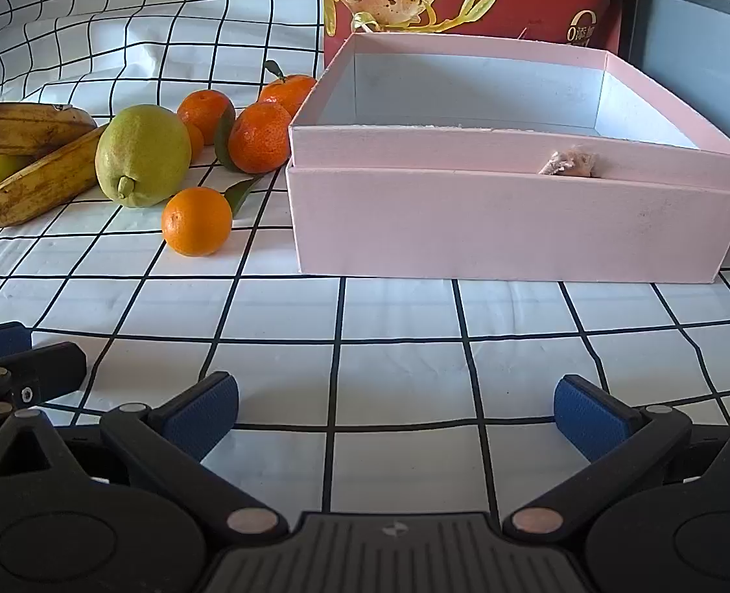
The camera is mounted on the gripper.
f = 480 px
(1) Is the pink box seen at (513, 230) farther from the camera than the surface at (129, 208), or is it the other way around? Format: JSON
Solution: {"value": "surface at (129, 208)"}
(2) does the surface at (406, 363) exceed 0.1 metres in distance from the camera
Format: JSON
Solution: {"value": true}
